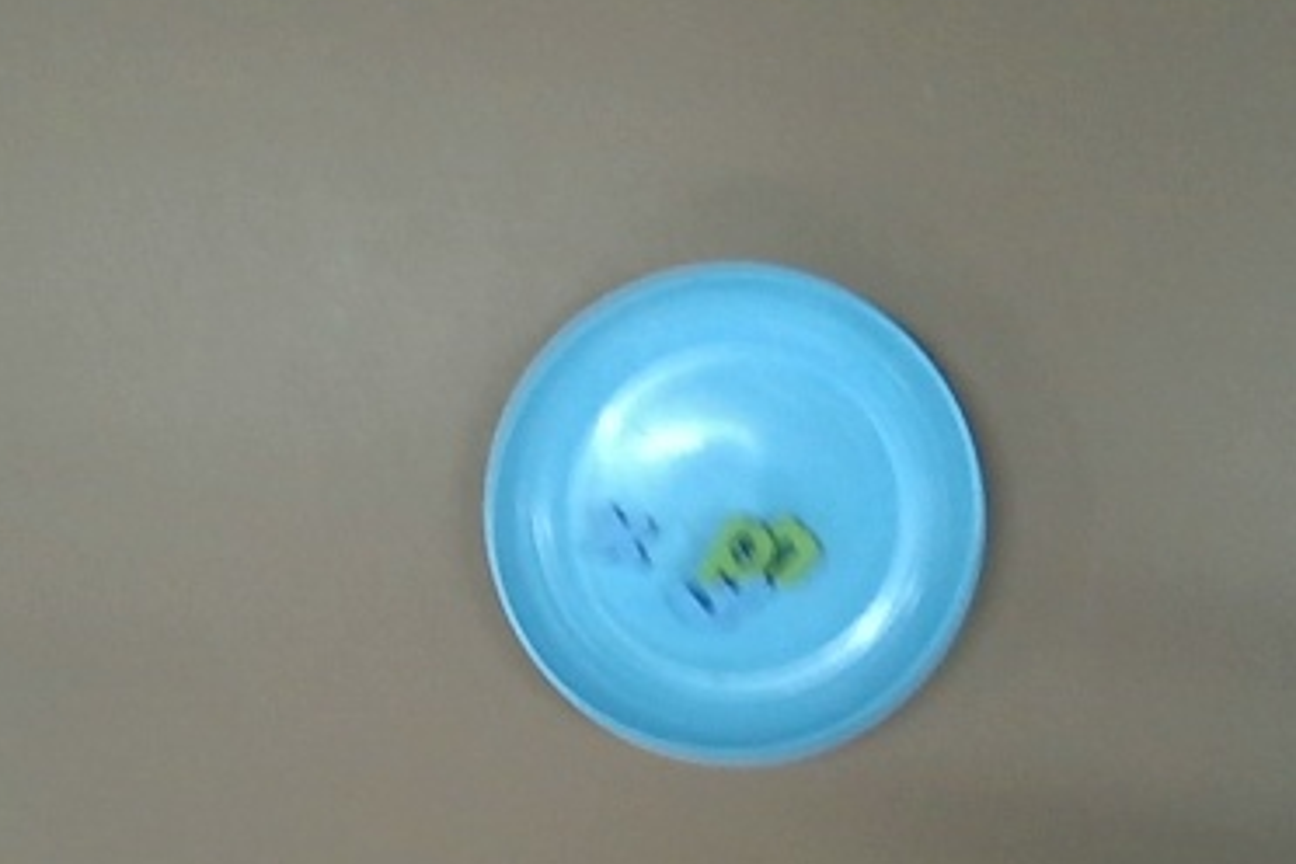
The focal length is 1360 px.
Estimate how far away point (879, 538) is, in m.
0.552
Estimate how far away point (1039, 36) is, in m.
0.529
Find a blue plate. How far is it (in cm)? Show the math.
Pixel: (733, 468)
Opposite edges: (486, 512), (984, 512)
Apparent size = 984 - 486 = 498 px
Actual size ≈ 20.1 cm
Depth = focal length × actual size / apparent size = 1360 × 20.1 / 498 = 54.9 cm
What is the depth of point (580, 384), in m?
0.563
